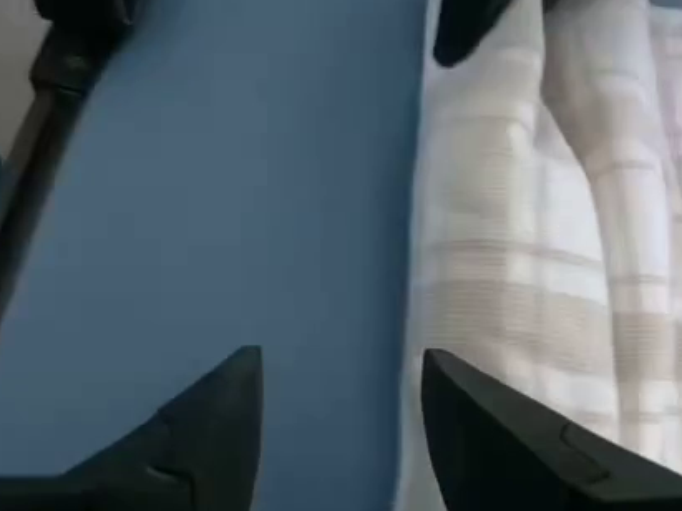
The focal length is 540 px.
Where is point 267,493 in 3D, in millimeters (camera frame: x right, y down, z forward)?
(-20, 65, 143)

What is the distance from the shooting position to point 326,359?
161 millimetres

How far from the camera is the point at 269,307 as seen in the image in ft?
0.533

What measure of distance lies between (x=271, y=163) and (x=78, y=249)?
0.220 feet

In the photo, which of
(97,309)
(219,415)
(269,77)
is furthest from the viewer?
(269,77)

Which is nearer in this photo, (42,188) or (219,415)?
(219,415)

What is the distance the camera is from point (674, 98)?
0.232 meters

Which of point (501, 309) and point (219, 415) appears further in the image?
point (501, 309)

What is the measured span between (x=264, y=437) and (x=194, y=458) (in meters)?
0.093

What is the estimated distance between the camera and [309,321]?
0.164m

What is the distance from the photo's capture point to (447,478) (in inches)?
3.61

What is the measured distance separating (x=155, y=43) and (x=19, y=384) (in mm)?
122

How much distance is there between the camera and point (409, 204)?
188 millimetres

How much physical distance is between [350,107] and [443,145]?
0.139ft

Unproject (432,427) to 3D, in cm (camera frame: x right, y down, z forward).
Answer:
(1.6, 3.1, 9.8)

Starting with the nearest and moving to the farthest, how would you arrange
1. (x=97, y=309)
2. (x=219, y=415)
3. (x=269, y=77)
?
1. (x=219, y=415)
2. (x=97, y=309)
3. (x=269, y=77)

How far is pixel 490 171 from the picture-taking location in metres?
0.164

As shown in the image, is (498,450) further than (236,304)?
No

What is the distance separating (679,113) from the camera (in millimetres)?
229

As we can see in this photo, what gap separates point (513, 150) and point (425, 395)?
92 mm

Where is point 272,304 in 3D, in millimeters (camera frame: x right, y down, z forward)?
(-21, 15, 163)

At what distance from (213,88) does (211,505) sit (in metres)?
0.155

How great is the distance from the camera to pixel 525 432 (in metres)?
0.072
